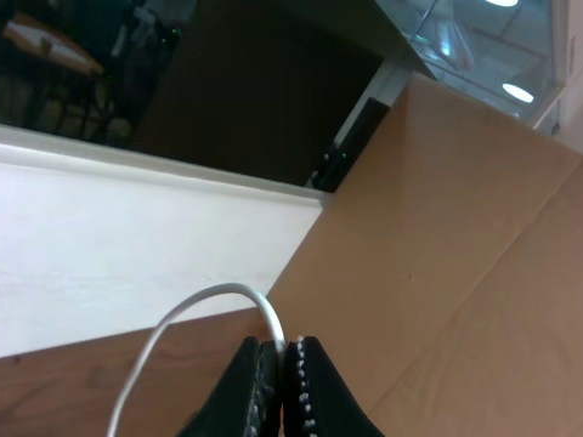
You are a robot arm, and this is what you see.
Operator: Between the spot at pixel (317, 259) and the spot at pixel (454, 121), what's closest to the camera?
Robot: the spot at pixel (454, 121)
